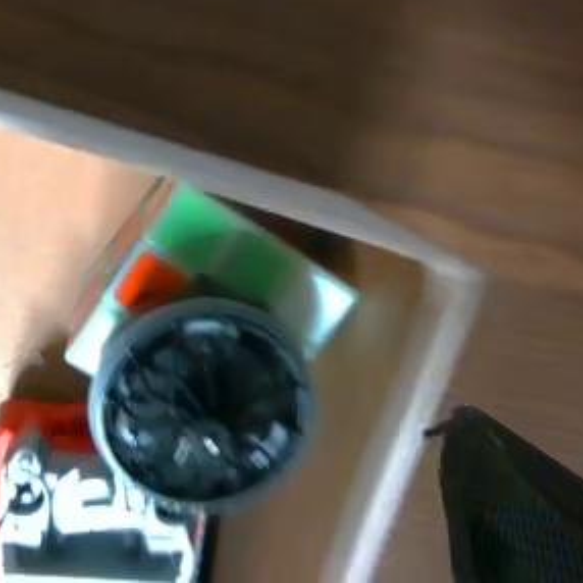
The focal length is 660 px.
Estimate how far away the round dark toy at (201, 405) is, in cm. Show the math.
Real size ~ 5.0 cm
Edge pixels: (150, 310), (250, 494)
Apparent size = sqrt((250 - 150)**2 + (494 - 310)**2) = 209 px
Depth = focal length * real size / apparent size = 660 * 5.0 / 209 = 15.8 cm
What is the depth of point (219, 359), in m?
0.148
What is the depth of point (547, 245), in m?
0.241
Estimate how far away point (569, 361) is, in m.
0.250
